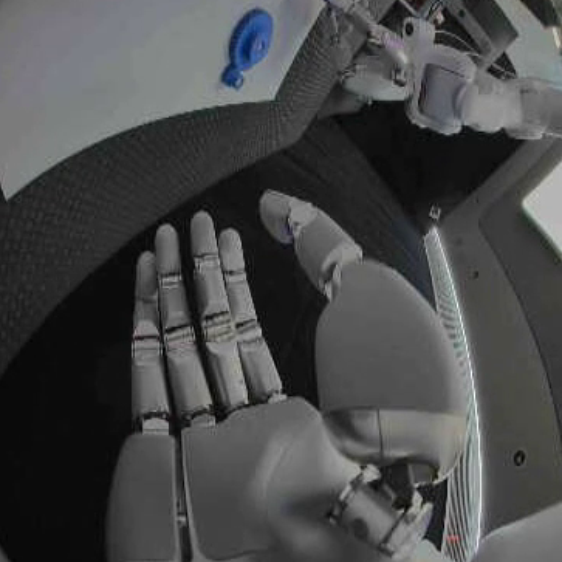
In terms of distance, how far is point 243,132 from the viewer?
0.33 m

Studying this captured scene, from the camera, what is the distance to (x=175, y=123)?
0.19m

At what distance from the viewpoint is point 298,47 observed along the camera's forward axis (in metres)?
0.26

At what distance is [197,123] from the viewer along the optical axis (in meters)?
0.22

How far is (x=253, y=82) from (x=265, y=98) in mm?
64

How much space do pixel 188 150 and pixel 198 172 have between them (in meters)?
0.06

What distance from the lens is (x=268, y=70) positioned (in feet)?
0.81

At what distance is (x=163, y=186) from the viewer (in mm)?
241

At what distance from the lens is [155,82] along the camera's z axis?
0.416 feet

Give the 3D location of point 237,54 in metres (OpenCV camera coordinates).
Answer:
(-0.047, -0.190, 0.167)

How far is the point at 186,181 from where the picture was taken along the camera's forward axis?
0.935ft

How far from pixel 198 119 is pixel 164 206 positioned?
0.12 m

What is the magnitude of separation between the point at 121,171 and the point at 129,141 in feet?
0.09

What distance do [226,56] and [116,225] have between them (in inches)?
7.72

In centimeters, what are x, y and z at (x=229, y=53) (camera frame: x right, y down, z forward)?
(-5.6, -19.3, 16.7)

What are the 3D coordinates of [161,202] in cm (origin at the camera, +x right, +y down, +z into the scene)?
(-16.9, -8.9, 25.9)

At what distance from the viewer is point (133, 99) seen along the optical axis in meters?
0.12

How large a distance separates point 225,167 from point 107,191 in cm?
24.1
